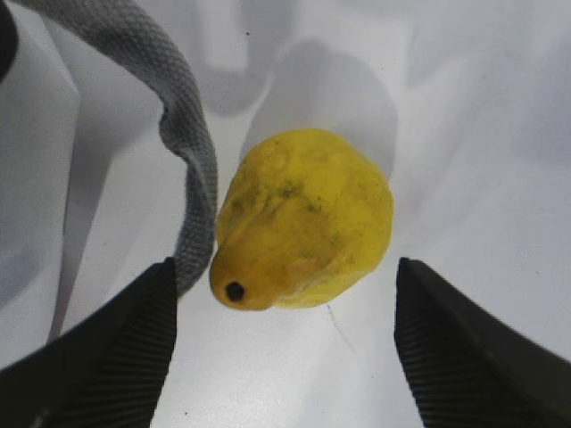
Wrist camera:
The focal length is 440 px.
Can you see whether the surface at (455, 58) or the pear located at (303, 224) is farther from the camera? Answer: surface at (455, 58)
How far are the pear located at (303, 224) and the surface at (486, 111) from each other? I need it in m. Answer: 0.116
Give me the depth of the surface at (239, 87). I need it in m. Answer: 0.216
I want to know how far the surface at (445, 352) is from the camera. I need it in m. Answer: 0.089
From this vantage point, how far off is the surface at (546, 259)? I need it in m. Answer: 0.216
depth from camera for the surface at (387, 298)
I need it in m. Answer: 0.225
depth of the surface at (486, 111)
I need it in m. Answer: 0.208
